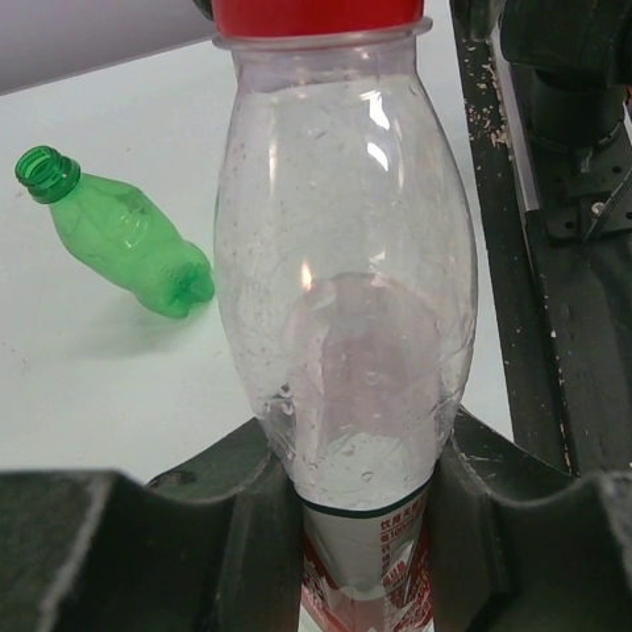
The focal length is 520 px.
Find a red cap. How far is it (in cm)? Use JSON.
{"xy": [257, 20], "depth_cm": 7.0}
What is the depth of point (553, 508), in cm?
4.3
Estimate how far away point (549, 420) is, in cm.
31.9
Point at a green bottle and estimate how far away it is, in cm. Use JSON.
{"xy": [108, 223], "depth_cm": 31.5}
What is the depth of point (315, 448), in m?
0.085
